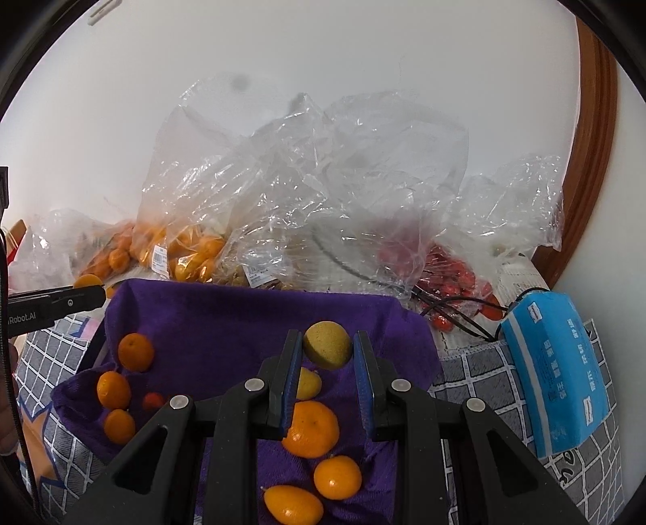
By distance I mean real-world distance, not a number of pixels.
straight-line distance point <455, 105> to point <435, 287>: 23.4 cm
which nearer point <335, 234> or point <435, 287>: point <335, 234>
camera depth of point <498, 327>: 22.5 cm
